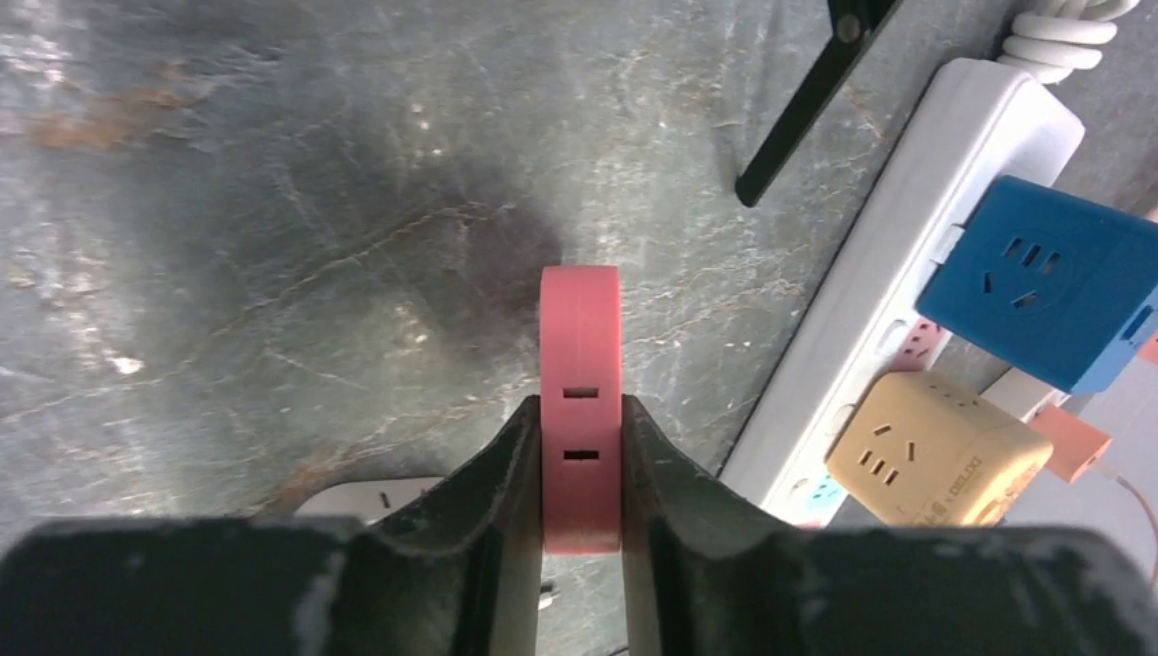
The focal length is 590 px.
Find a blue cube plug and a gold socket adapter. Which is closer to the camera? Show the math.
Blue cube plug: pixel (1043, 293), depth ~ 20.2 cm
Gold socket adapter: pixel (934, 453), depth ~ 22.9 cm
Depths: 20.2 < 22.9
Closer: blue cube plug
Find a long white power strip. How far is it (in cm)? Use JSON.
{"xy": [874, 287], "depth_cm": 22.9}
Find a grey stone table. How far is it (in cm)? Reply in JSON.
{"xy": [273, 205], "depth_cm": 12.4}
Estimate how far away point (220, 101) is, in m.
0.11
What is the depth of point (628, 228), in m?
0.18
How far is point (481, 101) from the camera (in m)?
0.14
